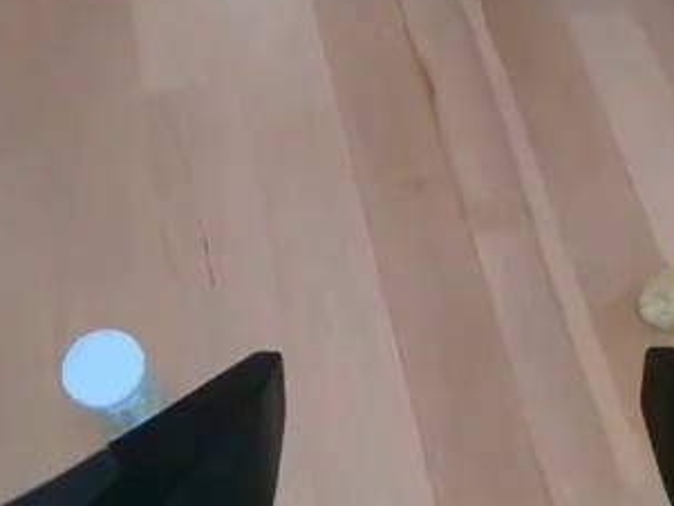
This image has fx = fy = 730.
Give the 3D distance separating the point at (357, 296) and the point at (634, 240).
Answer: It comes to 0.145m.
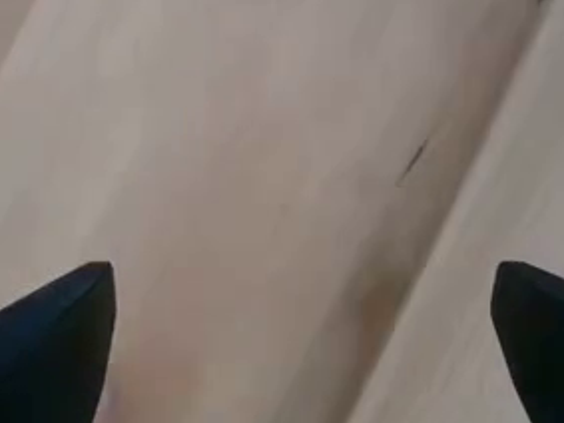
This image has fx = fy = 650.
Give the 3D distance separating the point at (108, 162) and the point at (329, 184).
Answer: It comes to 0.129m.
